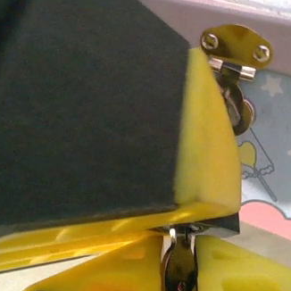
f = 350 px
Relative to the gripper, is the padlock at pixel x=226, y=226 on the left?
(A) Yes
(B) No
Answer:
(B)
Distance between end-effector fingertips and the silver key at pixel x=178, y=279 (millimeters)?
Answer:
14 mm
